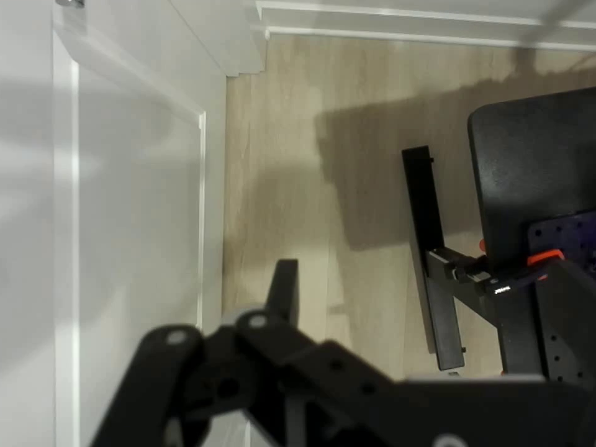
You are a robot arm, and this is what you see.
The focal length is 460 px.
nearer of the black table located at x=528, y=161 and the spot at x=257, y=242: black table located at x=528, y=161
